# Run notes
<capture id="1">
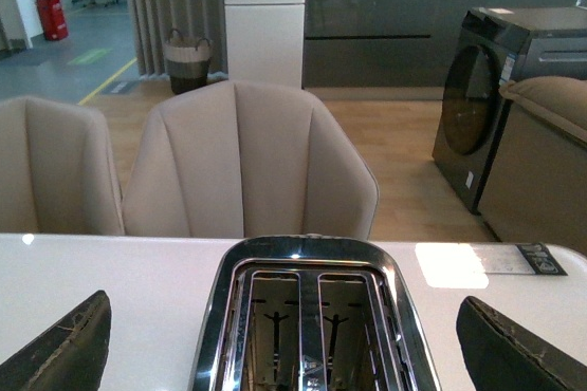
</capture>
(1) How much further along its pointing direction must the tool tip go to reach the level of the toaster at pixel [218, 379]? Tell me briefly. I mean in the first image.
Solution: The toaster at pixel [218, 379]: 97 mm.
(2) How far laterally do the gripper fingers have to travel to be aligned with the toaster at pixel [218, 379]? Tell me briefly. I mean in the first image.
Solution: Roughly 27 mm left for the toaster at pixel [218, 379].
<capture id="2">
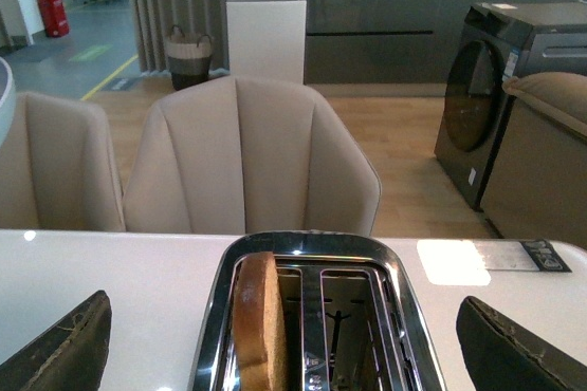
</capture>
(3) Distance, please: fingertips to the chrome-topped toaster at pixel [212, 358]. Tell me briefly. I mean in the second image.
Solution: Around 183 mm to the chrome-topped toaster at pixel [212, 358].
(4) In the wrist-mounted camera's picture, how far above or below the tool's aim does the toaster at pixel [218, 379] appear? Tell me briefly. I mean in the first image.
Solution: 149 mm down in the wrist view.
